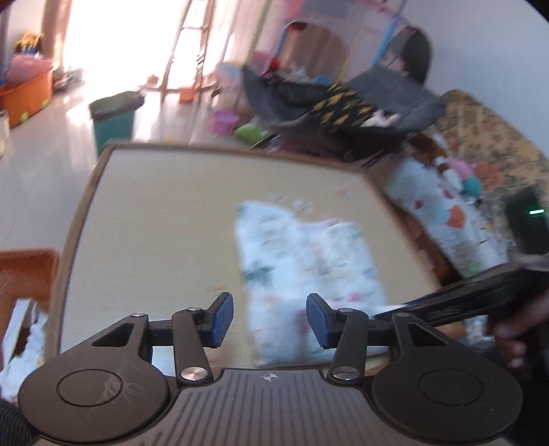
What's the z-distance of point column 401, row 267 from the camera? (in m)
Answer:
0.337 metres
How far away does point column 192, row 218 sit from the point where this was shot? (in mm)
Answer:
283 millimetres
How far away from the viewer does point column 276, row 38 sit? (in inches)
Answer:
82.3 inches
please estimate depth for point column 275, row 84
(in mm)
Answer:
984 millimetres
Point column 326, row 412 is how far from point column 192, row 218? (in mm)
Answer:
266 millimetres
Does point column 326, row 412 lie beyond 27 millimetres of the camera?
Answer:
yep
